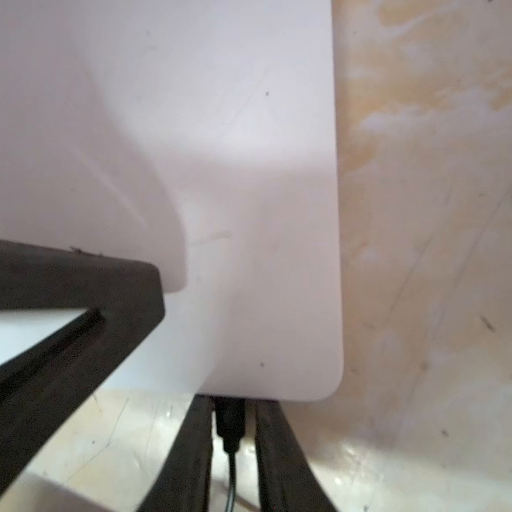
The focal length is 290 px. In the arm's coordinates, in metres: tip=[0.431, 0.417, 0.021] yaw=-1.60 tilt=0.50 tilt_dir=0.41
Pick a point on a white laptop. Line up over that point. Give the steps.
White laptop: pixel (128, 132)
Spot straight below the gripper: (230, 415)
Gap right in the image ≈ -0.027 m
Gap up in the image ≈ 0.083 m
Image right, in the arm's axes = (cos(yaw), sin(yaw)) = (cos(-1.60), sin(-1.60)) = (-0.029, -1.000)
Image up, in the arm's axes = (-sin(yaw), cos(yaw)) = (1.000, -0.029)
Move = gap right * image right + gap up * image up = -0.027 * (-0.029, -1.000) + 0.083 * (1.000, -0.029) = (0.084, 0.025) m
New position = tip + move = (0.431, 0.417) + (0.084, 0.025) = (0.515, 0.442) m
Distance to move = sqrt(0.084^2 + 0.025^2) = 0.088 m
Lined up already (within 0.02 m)? 0.088 >= 0.02, so no
